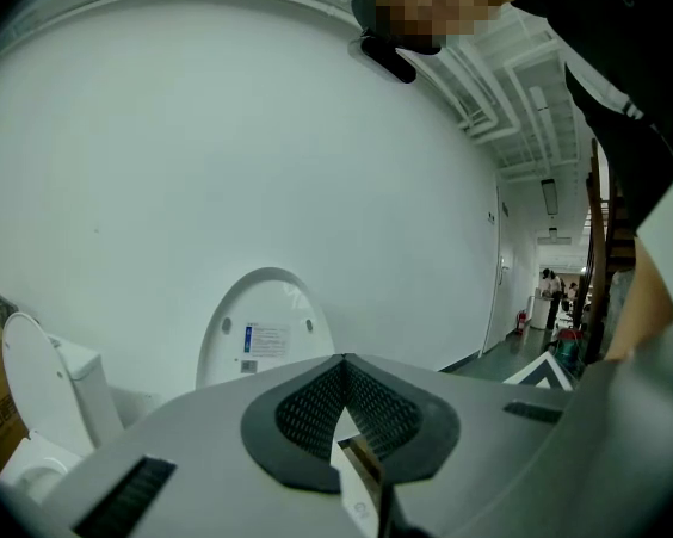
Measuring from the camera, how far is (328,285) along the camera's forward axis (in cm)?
71.5

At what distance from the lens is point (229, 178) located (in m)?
0.53

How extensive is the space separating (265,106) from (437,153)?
44.02 inches

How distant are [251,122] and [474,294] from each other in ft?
6.18

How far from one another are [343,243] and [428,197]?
681mm

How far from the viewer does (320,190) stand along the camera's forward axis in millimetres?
680

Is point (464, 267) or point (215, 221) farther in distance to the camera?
point (464, 267)

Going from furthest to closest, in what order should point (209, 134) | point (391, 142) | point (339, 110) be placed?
point (391, 142) → point (339, 110) → point (209, 134)

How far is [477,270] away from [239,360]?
1783 millimetres

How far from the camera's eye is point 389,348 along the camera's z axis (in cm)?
88.6

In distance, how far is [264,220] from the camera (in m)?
0.60

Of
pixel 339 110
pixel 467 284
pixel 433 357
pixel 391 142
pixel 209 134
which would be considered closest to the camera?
pixel 209 134

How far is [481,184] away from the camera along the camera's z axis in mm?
1386

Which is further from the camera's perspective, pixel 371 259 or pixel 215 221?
pixel 371 259

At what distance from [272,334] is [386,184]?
828 mm

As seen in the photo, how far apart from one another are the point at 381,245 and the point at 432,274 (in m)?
0.45

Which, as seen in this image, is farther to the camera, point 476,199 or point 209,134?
point 476,199

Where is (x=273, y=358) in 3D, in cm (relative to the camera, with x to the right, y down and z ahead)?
(-20.3, 29.1, 53.4)

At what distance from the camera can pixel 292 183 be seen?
24.86 inches

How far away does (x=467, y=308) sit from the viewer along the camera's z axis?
1.28m

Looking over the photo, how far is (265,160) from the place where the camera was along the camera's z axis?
580 mm

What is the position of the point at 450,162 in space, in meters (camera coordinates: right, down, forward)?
(0.865, -0.808, 1.113)

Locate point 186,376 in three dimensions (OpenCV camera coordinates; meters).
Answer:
(-0.545, 0.393, 0.490)
